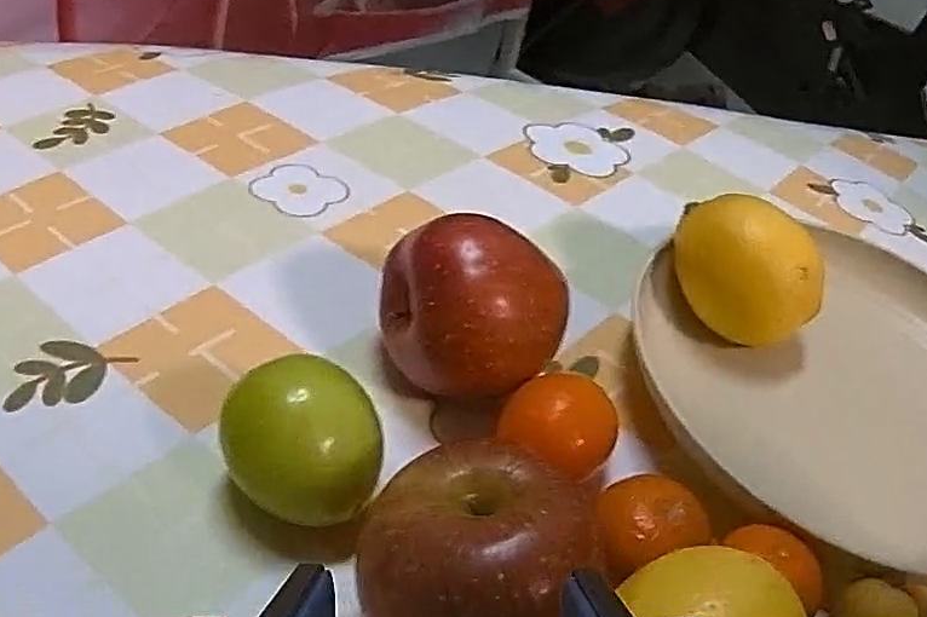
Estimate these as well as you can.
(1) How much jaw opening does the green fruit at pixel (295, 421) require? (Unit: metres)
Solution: 0.045
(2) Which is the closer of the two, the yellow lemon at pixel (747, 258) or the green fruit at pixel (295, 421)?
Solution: green fruit
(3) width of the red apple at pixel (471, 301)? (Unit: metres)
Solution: 0.062
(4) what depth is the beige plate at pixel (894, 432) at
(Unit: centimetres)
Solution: 33.3
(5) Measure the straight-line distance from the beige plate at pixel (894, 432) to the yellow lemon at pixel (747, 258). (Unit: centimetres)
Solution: 9.6
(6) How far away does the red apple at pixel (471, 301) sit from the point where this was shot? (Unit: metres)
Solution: 0.275
